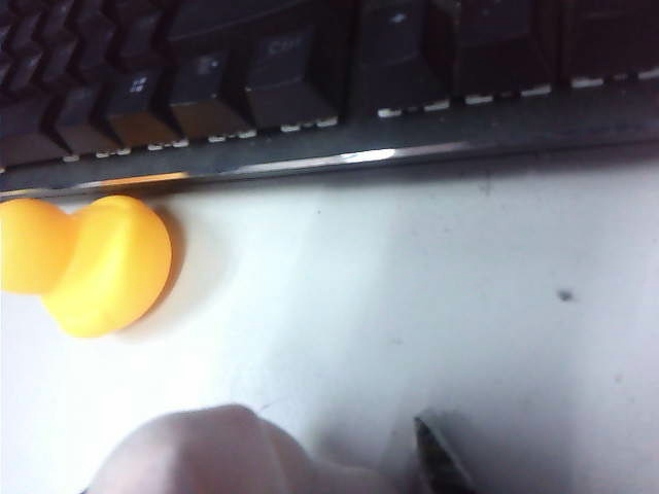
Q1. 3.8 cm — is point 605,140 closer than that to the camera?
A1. no

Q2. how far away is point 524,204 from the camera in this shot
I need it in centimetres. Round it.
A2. 11 cm

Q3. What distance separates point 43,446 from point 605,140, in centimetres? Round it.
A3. 18 cm

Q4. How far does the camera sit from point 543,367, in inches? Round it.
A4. 4 in

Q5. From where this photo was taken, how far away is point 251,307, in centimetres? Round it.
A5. 13 cm

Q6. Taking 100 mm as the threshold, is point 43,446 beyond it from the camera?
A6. yes

